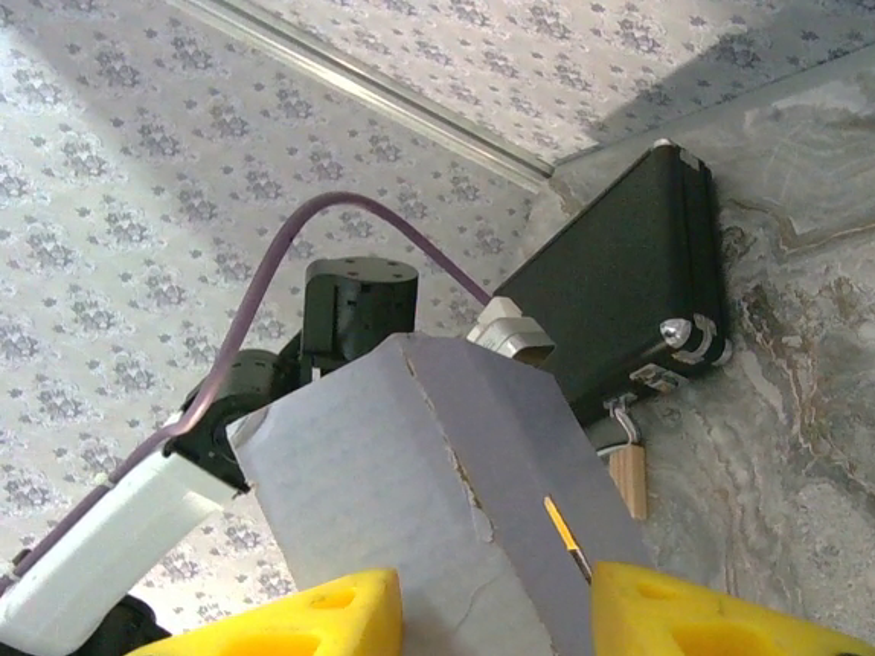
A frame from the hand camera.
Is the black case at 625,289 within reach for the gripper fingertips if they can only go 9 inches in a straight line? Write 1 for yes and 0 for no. 0
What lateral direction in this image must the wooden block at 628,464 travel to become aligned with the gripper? left
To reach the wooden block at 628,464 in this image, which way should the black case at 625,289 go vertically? down
